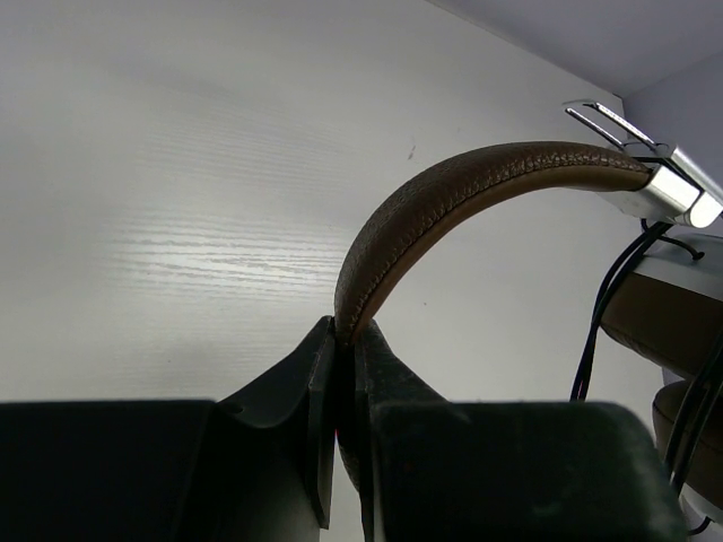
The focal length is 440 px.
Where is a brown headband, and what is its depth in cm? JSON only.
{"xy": [468, 183], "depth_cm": 11.4}
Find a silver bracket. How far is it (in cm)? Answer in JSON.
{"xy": [681, 194], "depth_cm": 12.7}
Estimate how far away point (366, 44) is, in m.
0.42
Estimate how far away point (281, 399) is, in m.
0.08
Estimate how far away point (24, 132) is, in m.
0.26
